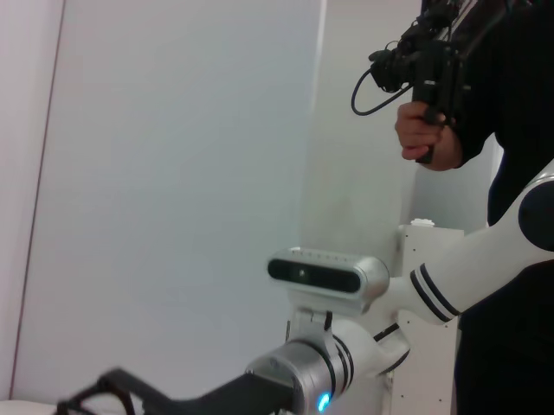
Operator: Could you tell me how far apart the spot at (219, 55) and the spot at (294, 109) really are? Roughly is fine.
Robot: About 6 inches
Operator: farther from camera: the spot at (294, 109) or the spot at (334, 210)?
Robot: The spot at (334, 210)
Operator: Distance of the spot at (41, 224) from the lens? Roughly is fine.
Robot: About 31 inches
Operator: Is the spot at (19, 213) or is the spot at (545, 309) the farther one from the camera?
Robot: The spot at (545, 309)
